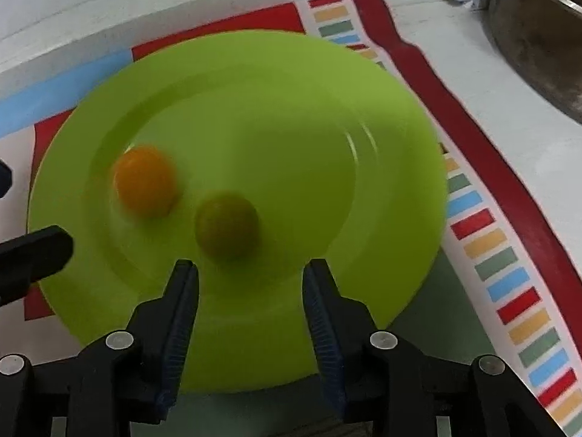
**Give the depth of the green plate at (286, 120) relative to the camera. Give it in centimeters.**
Maybe 21.2 centimeters.

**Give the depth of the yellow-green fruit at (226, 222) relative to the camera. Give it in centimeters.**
Maybe 16.2 centimeters.

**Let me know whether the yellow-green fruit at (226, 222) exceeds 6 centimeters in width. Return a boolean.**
false

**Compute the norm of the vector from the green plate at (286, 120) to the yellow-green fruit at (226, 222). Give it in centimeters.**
Straight line: 7.7 centimeters.

